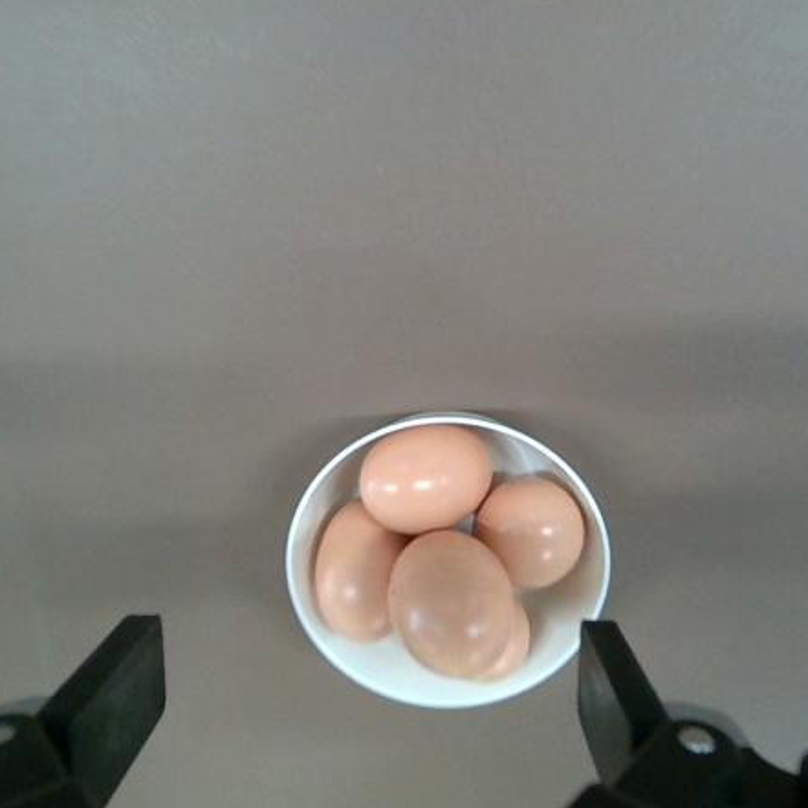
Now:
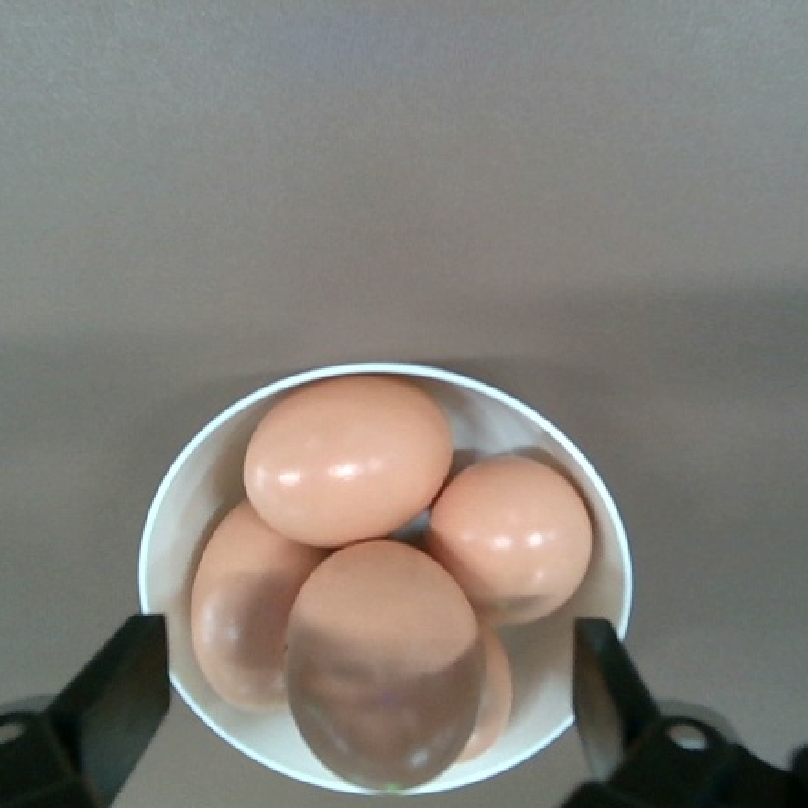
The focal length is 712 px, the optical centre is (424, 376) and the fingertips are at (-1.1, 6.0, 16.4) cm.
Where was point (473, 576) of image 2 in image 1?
[506, 555]
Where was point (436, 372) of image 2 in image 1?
[483, 422]
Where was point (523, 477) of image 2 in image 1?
[539, 491]
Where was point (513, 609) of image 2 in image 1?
[532, 576]
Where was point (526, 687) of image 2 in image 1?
[539, 634]
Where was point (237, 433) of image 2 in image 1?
[349, 459]
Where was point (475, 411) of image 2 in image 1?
[508, 447]
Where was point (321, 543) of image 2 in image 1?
[408, 532]
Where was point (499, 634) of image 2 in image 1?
[521, 597]
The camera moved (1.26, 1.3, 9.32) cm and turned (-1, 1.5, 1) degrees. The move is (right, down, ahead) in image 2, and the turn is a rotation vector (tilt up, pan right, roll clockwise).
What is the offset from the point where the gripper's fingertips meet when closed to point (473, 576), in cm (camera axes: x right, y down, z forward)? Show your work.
In image 1: (506, 555)
Lens distortion: small
With the camera's turn undone = (506, 555) rotated by (1, -1.5, -1) degrees = (490, 540)
Parallax in y = 540 - 576 = -36 px
Pixels from centre = 540 - 376 = 164 px
Depth = (focal length * move down - pixels from centre * move ahead) / parallax = (712 * 1.3 - 164 * 9.32) / (-36) = (925.6 - 1528.48) / (-36) = -602.88 / (-36) = 16.7 cm
Right of the camera = (x - centre x) * depth / focal length = (473 - 424) * 16.7 / 712 = 1.1 cm
Down from the camera = (y - centre y) * depth / focal length = (576 - 376) * 16.7 / 712 = 4.7 cm
Offset = (right, down, depth) - fingertips = (1.1, 4.7, 16.7) - (-1.1, 6.0, 16.4) = (2.2, -1.3, 0.3) cm
Is that point where the fingertips would close? maybe
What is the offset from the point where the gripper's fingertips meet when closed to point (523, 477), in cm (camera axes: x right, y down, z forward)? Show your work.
In image 1: (539, 491)
Lens distortion: small
With the camera's turn undone = (539, 491) rotated by (1, -1.5, -1) degrees = (522, 476)
Parallax in x = 522 - 523 = -1 px, too small to triangulate
Depth ≈ 17.8 cm
Right of the camera = (x - centre x) * depth / focal length = (523 - 424) * 17.8 / 712 = 2.5 cm
Down from the camera = (y - centre y) * depth / focal length = (477 - 376) * 17.8 / 712 = 2.5 cm
Offset = (right, down, depth) - fingertips = (2.5, 2.5, 17.8) - (-1.1, 6.0, 16.4) = (3.6, -3.5, 1.4) cm
Is that point where the fingertips would close? no
